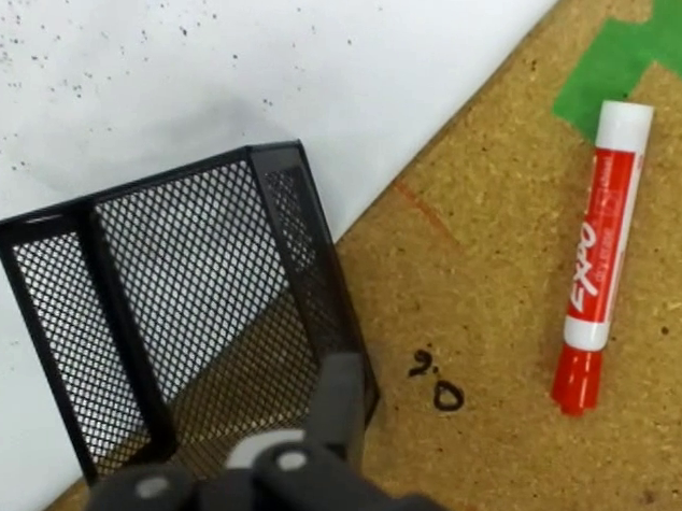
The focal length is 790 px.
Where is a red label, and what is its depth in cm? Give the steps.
Location: (602, 239)
Edges: (585, 319), (616, 151)
Size in the image = sqrt((616 - 585)**2 + (319 - 151)**2) = 171 px
Actual size ~ 6.2 cm
Distance = focal length * actual size / size in the image = 790 * 6.2 / 171 = 28.6 cm
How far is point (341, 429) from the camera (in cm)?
12.6
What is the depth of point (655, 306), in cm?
30.5
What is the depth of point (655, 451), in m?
0.315
